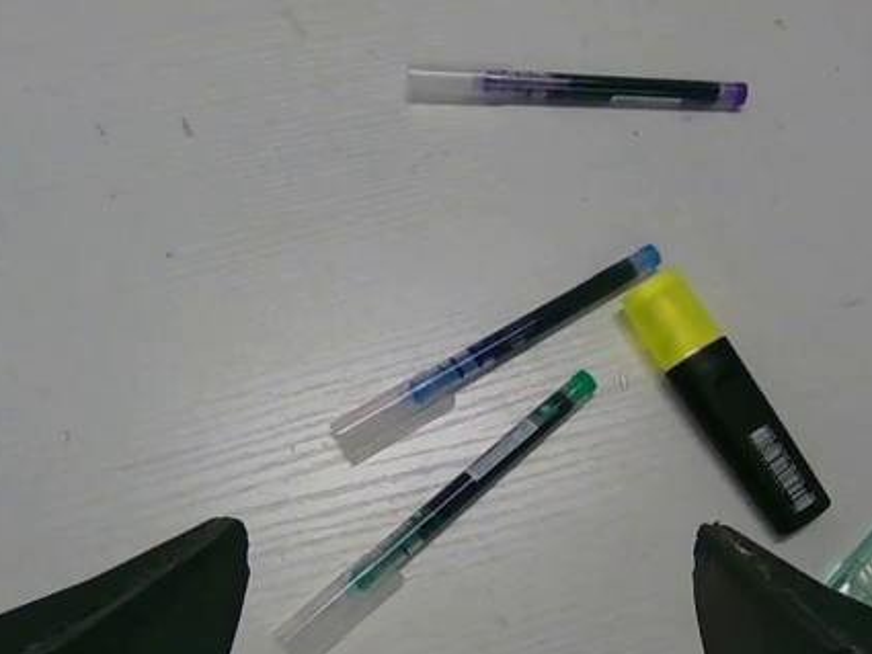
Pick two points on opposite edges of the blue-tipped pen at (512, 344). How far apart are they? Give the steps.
Real size ≈ 14.2 cm
Endpoints: (338, 447), (660, 258)
Size in the image = √((660 − 338)² + (447 − 258)²) = 373 px
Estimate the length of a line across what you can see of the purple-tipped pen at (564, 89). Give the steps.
Real size ≈ 14.0 cm
Endpoints: (406, 85), (745, 95)
Size in the image = √((745 − 406)² + (95 − 85)²) = 339 px
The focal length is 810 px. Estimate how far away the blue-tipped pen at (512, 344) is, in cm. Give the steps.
Depth = focal length × real size / size in the image = 810 × 14.2 / 373 = 30.8 cm
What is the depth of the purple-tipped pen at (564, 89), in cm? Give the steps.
Depth = focal length × real size / size in the image = 810 × 14.0 / 339 = 33.5 cm
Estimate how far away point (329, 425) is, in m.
0.28
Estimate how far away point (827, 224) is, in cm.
33.0
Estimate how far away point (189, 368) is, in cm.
28.4
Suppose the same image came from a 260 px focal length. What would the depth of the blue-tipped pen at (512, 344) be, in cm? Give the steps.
Depth = focal length × real size / size in the image = 260 × 14.2 / 373 = 9.9 cm
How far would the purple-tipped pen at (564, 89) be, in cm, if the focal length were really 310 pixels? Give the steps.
Depth = focal length × real size / size in the image = 310 × 14.0 / 339 = 12.8 cm
